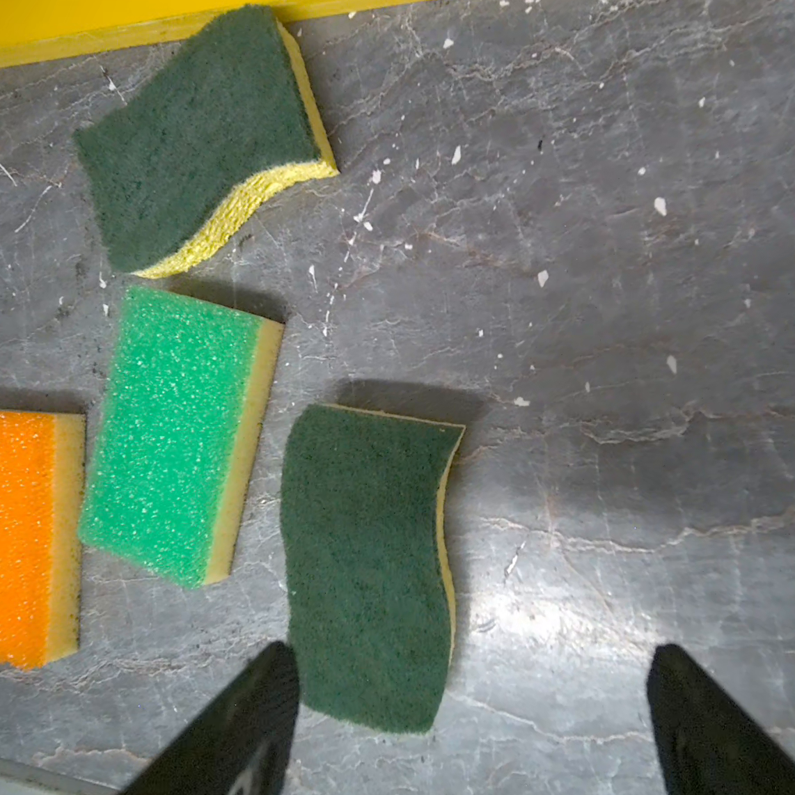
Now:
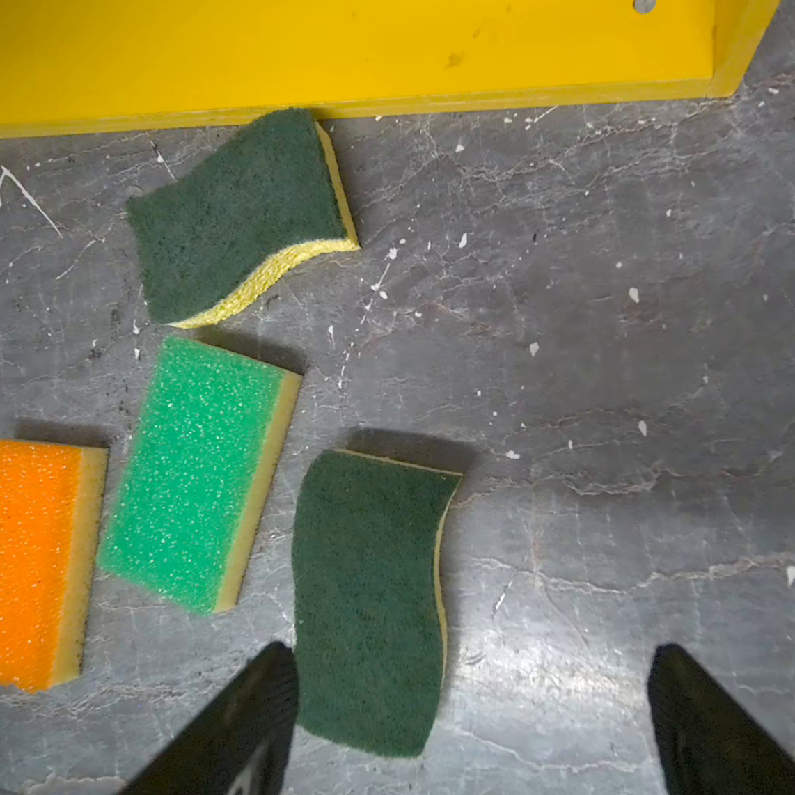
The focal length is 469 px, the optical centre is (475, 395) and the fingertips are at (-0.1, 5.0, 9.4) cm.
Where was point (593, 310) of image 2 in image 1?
[611, 228]
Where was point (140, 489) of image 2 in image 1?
[117, 456]
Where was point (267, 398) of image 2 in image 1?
[243, 350]
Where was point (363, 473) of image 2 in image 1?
[351, 428]
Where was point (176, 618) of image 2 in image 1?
[169, 590]
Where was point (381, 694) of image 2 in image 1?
[384, 667]
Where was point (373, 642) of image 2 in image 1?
[372, 613]
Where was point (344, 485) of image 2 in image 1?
[332, 443]
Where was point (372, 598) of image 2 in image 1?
[368, 566]
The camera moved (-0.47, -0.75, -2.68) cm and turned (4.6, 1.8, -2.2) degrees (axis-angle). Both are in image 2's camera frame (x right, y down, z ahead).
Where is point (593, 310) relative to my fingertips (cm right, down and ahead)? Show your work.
Match in image 1: (611, 228)
Lens distortion: small, but non-square pixels can throw off triangulation
Depth by eye ≈ 21.7 cm
Right of the camera ≈ 5.5 cm
Down from the camera ≈ -3.7 cm
From the fingertips = (right, down, depth) - fingertips = (5.5, -3.7, 21.7) - (-0.1, 5.0, 9.4) = (5.6, -8.7, 12.3) cm
Would the fingertips close on that exact spot? no
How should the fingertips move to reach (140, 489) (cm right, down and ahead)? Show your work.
Match in image 1: (117, 456)
Lens distortion: small
Without the rotation = (117, 456) rotated by (-4.6, -1.8, 2.2) degrees = (85, 482)
Parallax in x = 85 - 140 = -55 px
Pixels from centre = 85 - 475 = -390 px
Depth = (focal length × move right - pixels from centre × move ahead) / parallax = (469 × (-0.47) - (-390) × (-2.68)) / (-55) = (-220.43 - 1045.2) / (-55) = -1265.63 / (-55) = 23.0 cm
Right of the camera ≈ -16.4 cm
Down from the camera ≈ 4.3 cm
From the fingertips = (right, down, depth) - fingertips = (-16.4, 4.3, 23.0) - (-0.1, 5.0, 9.4) = (-16.3, -0.7, 13.6) cm
Would the fingertips close on that exact spot? no
